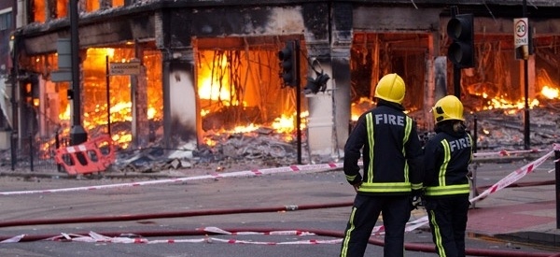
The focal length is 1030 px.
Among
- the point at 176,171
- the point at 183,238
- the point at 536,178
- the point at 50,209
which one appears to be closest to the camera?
the point at 183,238

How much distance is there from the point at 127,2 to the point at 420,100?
30.4 feet

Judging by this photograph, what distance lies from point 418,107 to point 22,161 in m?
12.6

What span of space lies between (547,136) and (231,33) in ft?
31.1

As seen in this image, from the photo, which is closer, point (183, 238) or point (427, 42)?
point (183, 238)

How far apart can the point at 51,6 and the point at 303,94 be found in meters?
11.4

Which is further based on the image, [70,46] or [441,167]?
[70,46]

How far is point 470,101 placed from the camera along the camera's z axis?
32375 mm

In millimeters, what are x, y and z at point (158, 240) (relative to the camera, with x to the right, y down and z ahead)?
(-1444, 1328, 12195)

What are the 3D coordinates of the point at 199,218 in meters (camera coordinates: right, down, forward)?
(-1.16, 1.29, 14.81)

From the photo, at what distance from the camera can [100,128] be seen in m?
34.0

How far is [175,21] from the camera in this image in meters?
28.1

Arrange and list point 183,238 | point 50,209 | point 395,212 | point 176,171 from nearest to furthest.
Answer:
point 395,212 < point 183,238 < point 50,209 < point 176,171

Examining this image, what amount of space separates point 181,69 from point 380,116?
2003 cm

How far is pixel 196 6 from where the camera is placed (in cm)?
2791

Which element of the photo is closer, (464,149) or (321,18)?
(464,149)

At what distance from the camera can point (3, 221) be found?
563 inches

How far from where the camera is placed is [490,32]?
1198 inches

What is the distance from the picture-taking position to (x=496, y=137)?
29188mm

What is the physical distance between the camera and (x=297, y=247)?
11.6 meters

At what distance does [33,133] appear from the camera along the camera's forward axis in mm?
39219

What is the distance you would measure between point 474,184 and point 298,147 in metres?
11.5

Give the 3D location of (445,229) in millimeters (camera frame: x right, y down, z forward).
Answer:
(1425, 867, 8844)
